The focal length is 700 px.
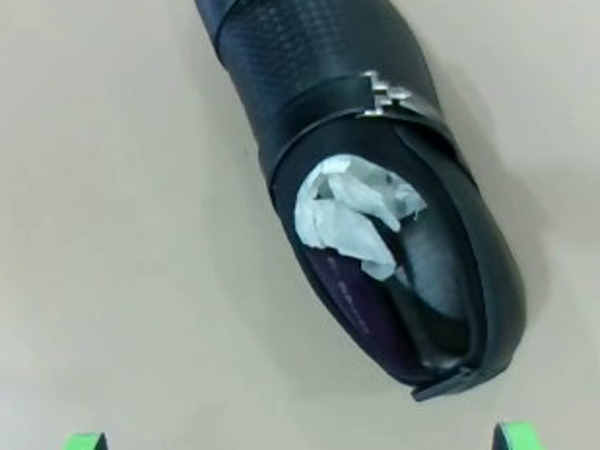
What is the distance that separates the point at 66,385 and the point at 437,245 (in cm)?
30.7

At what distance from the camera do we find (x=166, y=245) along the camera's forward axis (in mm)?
421

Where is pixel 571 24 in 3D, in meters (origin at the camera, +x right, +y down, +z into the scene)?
(0.132, -0.098, 0.317)

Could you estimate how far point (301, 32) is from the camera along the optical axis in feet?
1.018

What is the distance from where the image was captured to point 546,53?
324 millimetres

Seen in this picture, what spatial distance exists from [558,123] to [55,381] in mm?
373

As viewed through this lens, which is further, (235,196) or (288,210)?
(235,196)

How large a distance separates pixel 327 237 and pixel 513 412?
0.151m

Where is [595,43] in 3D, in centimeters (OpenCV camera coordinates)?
(14.3, -8.9, 31.4)

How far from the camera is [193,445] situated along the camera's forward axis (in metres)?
0.438

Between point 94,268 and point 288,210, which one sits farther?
point 94,268

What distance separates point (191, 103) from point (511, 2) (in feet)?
0.615

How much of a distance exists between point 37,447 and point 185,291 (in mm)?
198

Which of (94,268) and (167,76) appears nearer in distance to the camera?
(167,76)

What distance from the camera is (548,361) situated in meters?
0.346

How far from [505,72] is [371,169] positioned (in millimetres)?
108

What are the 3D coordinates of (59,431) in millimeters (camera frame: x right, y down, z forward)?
(-177, 151, 482)

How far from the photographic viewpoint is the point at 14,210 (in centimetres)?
46.5

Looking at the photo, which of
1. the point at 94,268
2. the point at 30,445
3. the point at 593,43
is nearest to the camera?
the point at 593,43

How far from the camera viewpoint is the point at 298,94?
11.63 inches

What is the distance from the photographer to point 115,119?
0.422 meters

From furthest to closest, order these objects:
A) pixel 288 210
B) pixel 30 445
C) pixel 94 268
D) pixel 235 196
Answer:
pixel 30 445 > pixel 94 268 > pixel 235 196 > pixel 288 210

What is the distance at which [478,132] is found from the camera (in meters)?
0.343
